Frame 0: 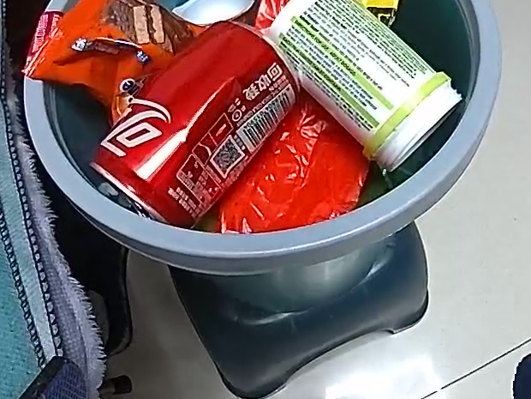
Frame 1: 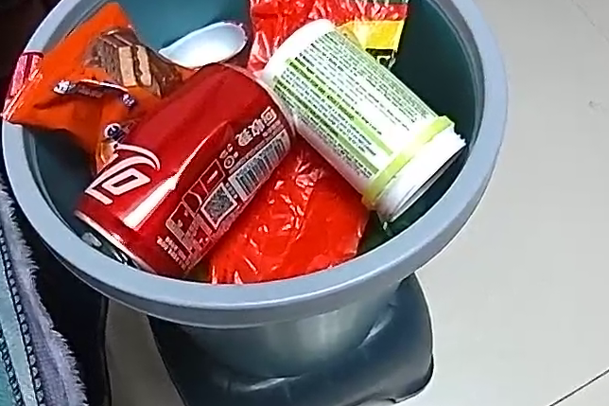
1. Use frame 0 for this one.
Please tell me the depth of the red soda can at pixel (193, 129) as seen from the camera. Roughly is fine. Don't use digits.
Twenty-two centimetres.
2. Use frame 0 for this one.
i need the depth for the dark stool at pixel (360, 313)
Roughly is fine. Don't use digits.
Fifty centimetres.
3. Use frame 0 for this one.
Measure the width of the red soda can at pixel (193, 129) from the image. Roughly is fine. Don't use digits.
Six centimetres.
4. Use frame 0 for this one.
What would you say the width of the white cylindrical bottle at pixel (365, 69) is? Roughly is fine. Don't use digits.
Five centimetres.
